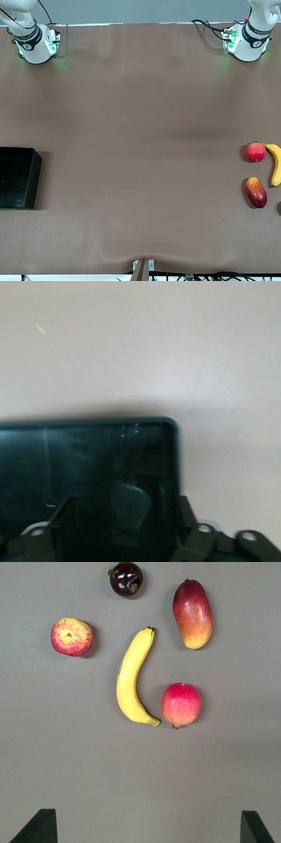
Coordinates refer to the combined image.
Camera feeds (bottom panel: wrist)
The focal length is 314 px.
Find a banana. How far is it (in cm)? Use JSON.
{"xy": [132, 677], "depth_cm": 59.1}
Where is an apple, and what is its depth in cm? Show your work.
Position in the image: (73, 637)
Edge pixels: (51, 630), (92, 643)
Size in the image = √((92 − 51)² + (643 − 630)²) = 43 px
Physical size ≈ 7.5 cm
Depth = focal length × physical size / size in the image = 314 × 7.5 / 43 = 54.8 cm
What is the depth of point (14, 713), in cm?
64.8
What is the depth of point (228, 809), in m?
0.664
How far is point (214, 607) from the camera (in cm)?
60.2
